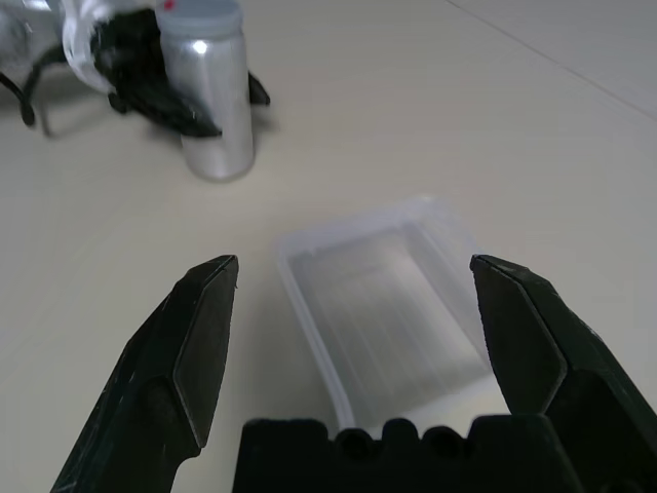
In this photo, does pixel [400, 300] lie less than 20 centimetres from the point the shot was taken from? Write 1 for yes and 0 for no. 0
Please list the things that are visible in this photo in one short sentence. The photo shows a translucent plastic tray, a silvery container with a pale cap, a second black and white gripper, a pale tabletop and the dark jaws of the near gripper.
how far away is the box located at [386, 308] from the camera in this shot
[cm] 23.8
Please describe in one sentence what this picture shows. The picture shows the open dark jaws of a gripper over an empty translucent tray on a pale surface, while another black gripper at the upper left grasps a silvery capped container.
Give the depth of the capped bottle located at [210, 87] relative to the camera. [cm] 27.0
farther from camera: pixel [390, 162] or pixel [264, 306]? pixel [390, 162]
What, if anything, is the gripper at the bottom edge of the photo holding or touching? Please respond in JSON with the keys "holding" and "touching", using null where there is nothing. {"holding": null, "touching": null}
